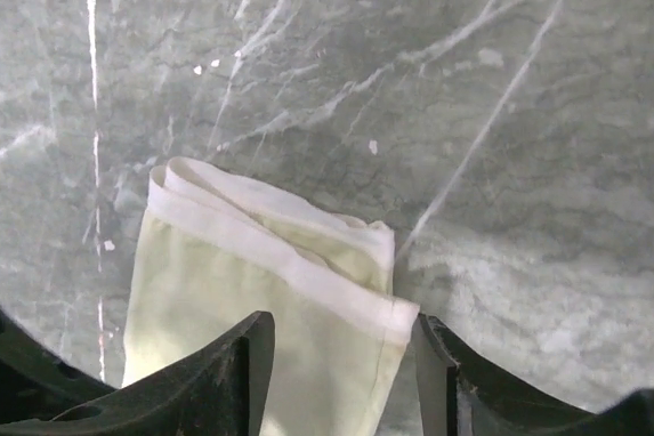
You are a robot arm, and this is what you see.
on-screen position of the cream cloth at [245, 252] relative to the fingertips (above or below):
Above
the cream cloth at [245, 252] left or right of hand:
Left
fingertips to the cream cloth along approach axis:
6 centimeters
